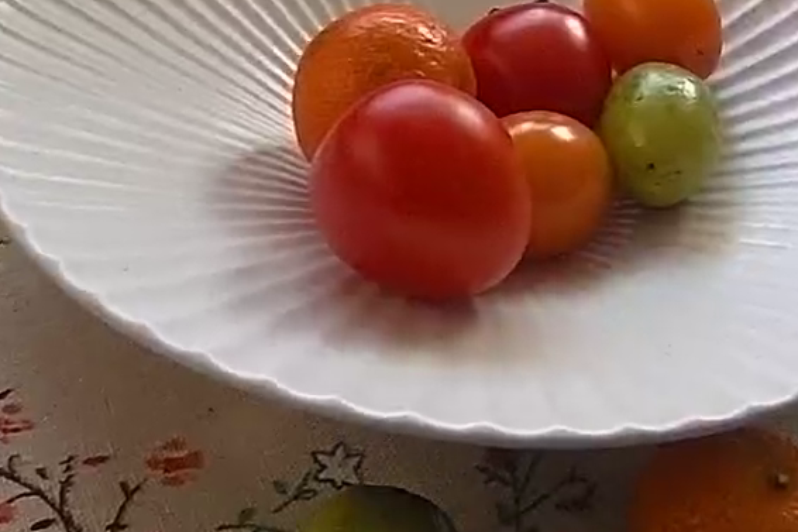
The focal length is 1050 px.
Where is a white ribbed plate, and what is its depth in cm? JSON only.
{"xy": [130, 61], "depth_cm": 22.4}
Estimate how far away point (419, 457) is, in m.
0.191
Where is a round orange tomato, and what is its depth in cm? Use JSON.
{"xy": [647, 10], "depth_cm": 23.1}
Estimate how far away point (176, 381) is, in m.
0.200
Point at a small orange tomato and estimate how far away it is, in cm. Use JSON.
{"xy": [568, 168], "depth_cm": 20.7}
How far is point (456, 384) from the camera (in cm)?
16.0
